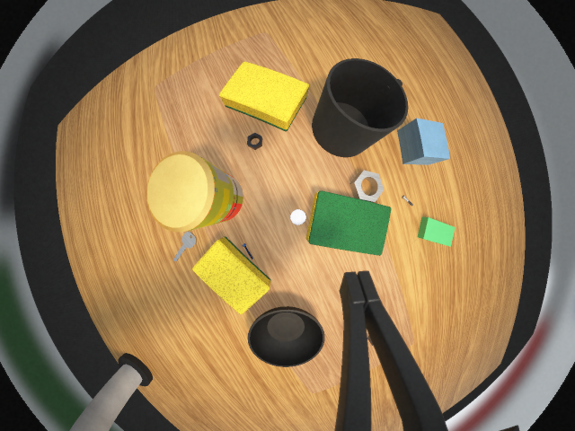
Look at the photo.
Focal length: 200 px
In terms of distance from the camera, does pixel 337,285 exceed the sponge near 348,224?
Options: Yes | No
Yes

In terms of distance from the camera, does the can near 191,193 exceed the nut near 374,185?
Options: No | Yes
No

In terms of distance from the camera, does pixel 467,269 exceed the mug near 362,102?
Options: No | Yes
Yes

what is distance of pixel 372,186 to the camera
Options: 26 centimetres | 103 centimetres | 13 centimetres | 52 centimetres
26 centimetres

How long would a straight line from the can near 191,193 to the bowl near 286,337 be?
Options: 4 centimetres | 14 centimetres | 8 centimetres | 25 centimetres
25 centimetres

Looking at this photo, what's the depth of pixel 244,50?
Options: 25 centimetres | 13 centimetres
25 centimetres

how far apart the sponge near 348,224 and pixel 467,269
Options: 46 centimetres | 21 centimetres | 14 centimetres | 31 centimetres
31 centimetres

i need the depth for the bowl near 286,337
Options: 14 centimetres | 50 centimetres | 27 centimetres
27 centimetres

